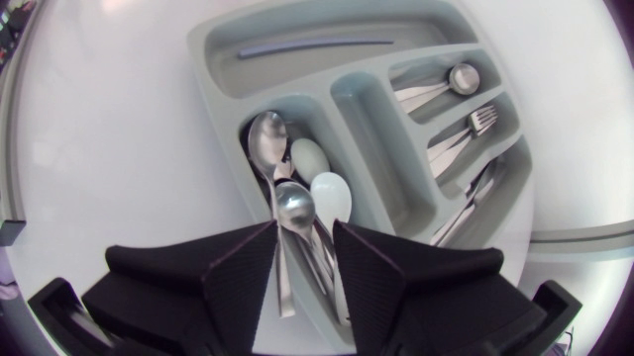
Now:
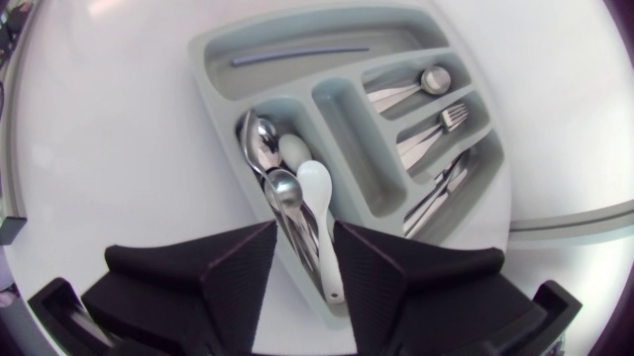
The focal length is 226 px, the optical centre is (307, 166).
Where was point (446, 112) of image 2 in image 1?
[475, 114]
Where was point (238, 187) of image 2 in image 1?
[242, 198]
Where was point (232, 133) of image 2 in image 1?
[235, 134]
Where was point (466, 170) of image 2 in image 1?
[493, 179]
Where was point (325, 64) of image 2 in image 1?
[345, 58]
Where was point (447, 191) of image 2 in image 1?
[474, 202]
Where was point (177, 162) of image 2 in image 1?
[175, 168]
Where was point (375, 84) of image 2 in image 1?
[401, 81]
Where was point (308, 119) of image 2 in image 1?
[326, 120]
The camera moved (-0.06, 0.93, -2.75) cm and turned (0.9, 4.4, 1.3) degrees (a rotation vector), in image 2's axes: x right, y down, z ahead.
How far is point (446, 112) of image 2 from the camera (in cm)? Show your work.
Match in image 1: (475, 114)
Lens distortion: too large to triangulate
Depth by eye ≈ 27.6 cm
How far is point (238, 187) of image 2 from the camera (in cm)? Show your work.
Match in image 1: (242, 198)
Lens distortion: small
With the camera's turn undone = (242, 198) rotated by (-0.9, -4.4, -1.3) degrees = (223, 204)
Disparity in y = 204 − 187 = 17 px
Pixels from centre = 204 − 166 = 38 px
Depth = (focal length × move down − pixels from centre × move ahead) ÷ disparity = (226 × 0.93 − 38 × (-2.75)) ÷ 17 = (210.18 − (-104.5)) ÷ 17 = 314.68 ÷ 17 = 18.5 cm
